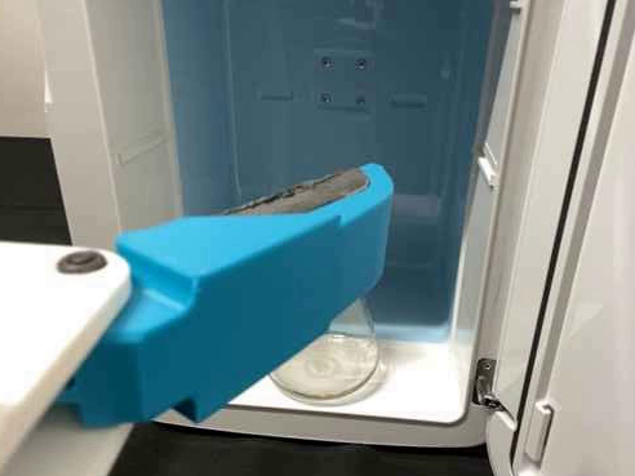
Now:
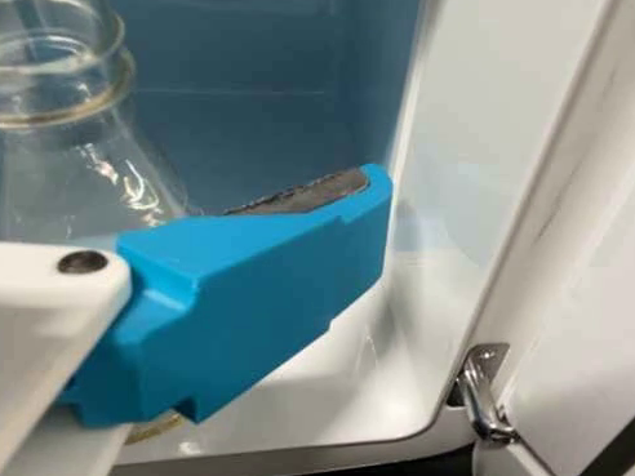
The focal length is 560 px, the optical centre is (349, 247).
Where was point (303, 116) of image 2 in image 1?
[419, 277]
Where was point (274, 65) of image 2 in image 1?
[404, 249]
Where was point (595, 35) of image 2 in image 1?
[496, 227]
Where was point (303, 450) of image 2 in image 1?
[400, 421]
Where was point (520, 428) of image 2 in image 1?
[500, 398]
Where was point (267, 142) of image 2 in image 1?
[396, 289]
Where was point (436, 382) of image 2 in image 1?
[467, 386]
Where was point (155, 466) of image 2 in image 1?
[329, 416]
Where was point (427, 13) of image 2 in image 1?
[469, 222]
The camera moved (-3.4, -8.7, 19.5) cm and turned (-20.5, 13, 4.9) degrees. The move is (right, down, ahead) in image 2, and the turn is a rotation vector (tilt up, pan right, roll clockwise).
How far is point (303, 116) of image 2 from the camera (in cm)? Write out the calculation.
Match in image 1: (419, 277)
Lens distortion: small
Corrected for the turn = (419, 277) rotated by (20.5, -13, -4.9) degrees = (284, 70)
Shift in y = 70 - 116 = -46 px
Pixels from centre = 70 - 247 = -177 px
Depth = (focal length * move down - pixels from centre * move ahead) / shift = (560 * (-8.7) - (-177) * 19.5) / (-46) = (-4872 - (-3451.5)) / (-46) = -1420.5 / (-46) = 30.9 cm
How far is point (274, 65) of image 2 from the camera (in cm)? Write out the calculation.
Match in image 1: (404, 249)
Lens distortion: small
Corrected for the turn = (404, 249) rotated by (20.5, -13, -4.9) degrees = (265, 39)
Shift in y = 39 - 65 = -26 px
Pixels from centre = 39 - 247 = -208 px
Depth = (focal length * move down - pixels from centre * move ahead) / shift = (560 * (-8.7) - (-208) * 19.5) / (-26) = (-4872 - (-4056)) / (-26) = -816 / (-26) = 31.4 cm
